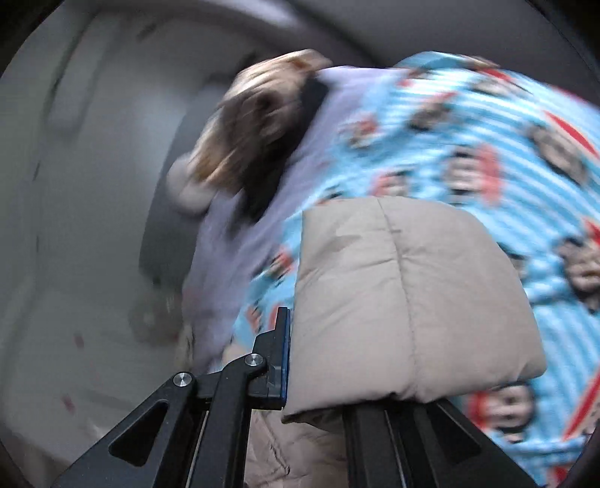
**Question:** What's the depth to point (203, 270)? Answer in a sentence.
**Answer:** Looking through the camera, point (203, 270) is about 1283 mm away.

**Question:** Along the viewing direction, how far away is point (188, 228)? Answer in a sentence.
**Answer:** The depth at point (188, 228) is 1541 mm.

**Question:** Between point (285, 127) and point (158, 211), what's the distance? Answer in a sentence.
**Answer:** The distance separating point (285, 127) and point (158, 211) is roughly 1335 mm.

**Question:** Any idea how far point (437, 125) is from point (188, 228)? Tell me briefly.
**Answer:** Straight-line distance, point (437, 125) to point (188, 228): 1629 mm.

**Question:** Estimate, in the real 3D scene, the distance from point (206, 157) to point (249, 339). Answer in a sentence.
**Answer:** The straight-line distance between point (206, 157) and point (249, 339) is 472 mm.

